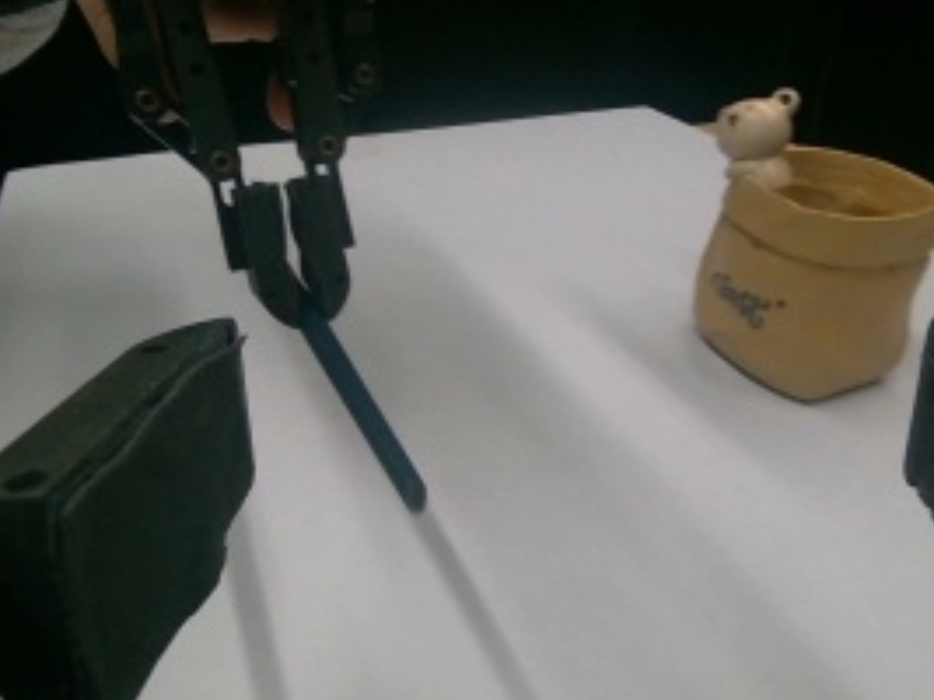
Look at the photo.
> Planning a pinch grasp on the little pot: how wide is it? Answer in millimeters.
My estimate is 76 millimetres.
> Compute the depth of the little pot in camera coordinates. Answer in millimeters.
Its depth is about 270 millimetres.
